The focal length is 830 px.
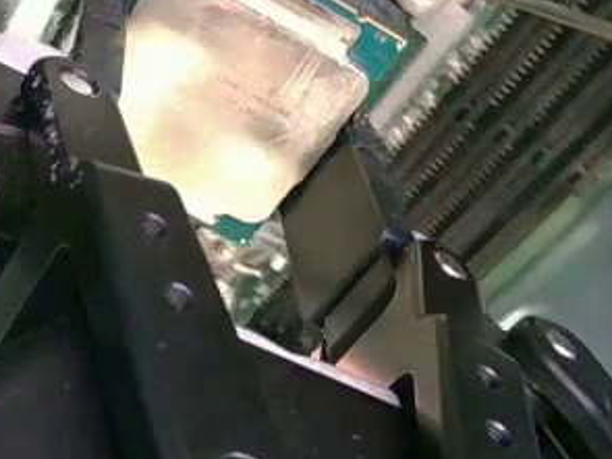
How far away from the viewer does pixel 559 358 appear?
0.118 m

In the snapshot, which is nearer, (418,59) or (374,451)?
(374,451)

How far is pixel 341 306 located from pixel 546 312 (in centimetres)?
8.0

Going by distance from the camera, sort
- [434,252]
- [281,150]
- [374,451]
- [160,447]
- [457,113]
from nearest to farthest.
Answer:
1. [160,447]
2. [374,451]
3. [434,252]
4. [281,150]
5. [457,113]

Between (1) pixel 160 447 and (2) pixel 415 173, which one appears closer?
(1) pixel 160 447

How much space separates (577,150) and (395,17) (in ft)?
0.175

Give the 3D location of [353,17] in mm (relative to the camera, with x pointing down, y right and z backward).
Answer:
(-36, 8, -140)

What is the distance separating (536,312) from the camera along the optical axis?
0.651 feet

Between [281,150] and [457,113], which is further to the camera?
[457,113]

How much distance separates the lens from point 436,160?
0.179 m

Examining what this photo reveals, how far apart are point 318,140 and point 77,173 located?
0.065 meters

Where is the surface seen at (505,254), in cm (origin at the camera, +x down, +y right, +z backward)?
(0.5, 4.4, -19.8)

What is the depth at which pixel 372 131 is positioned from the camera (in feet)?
0.493

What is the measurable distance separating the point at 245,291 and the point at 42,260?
11.0cm

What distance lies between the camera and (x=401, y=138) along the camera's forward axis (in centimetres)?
17.6

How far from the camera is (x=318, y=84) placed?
0.461 feet

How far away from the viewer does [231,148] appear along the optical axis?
0.478ft

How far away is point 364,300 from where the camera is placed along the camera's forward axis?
0.127 m

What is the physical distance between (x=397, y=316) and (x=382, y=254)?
0.015 m

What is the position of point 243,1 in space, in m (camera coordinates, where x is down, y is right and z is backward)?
(-0.037, -0.010, -0.131)

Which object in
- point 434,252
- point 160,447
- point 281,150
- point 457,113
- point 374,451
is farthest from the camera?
point 457,113

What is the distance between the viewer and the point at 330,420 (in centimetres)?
8.9
